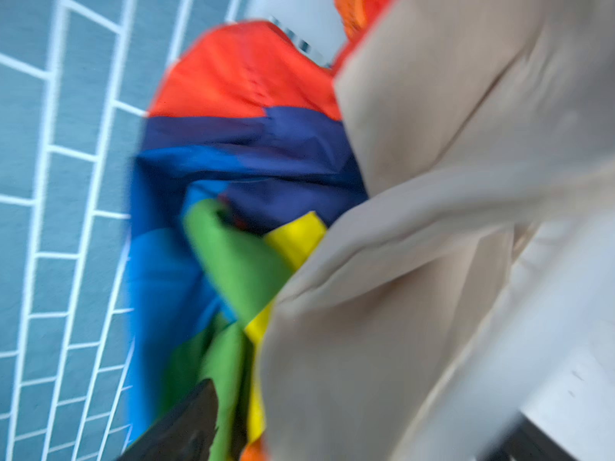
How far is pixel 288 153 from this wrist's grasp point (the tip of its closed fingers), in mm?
130

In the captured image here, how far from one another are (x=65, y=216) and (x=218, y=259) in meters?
0.308

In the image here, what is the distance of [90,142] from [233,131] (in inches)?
8.54

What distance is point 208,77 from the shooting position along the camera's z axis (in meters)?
0.186

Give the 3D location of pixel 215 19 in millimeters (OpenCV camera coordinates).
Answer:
(-93, -204, 286)

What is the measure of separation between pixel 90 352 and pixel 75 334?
4.5 centimetres

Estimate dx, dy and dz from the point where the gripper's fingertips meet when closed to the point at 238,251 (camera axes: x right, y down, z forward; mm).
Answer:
(-44, -43, 46)

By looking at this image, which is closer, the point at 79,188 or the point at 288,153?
the point at 288,153

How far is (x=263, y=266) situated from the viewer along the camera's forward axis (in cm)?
13.8

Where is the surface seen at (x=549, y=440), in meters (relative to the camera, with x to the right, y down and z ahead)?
(0.061, 0.049, 0.057)

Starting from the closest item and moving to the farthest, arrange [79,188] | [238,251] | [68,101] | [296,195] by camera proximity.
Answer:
[238,251], [296,195], [68,101], [79,188]

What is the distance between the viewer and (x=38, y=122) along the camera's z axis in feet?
0.917

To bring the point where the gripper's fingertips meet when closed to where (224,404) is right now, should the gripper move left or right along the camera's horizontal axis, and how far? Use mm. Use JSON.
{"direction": "left", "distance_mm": 49}

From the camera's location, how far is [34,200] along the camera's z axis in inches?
12.38

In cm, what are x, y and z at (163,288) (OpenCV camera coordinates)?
(-7.5, 2.9, 14.7)

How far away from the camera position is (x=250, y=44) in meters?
0.176

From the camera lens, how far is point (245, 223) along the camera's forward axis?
16.0 cm

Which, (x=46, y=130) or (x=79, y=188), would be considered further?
(x=79, y=188)

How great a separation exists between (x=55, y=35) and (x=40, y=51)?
0.019 meters

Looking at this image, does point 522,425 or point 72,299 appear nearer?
point 522,425

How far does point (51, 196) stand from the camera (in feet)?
1.044

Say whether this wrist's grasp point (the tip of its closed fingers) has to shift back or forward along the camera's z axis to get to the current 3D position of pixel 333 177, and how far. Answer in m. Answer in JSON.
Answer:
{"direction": "forward", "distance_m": 0.077}

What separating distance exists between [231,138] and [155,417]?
5.87 inches

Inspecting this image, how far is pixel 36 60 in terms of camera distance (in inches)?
10.10

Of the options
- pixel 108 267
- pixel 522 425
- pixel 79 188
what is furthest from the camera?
pixel 108 267

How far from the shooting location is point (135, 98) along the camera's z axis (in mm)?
298

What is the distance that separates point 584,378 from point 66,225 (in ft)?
1.591
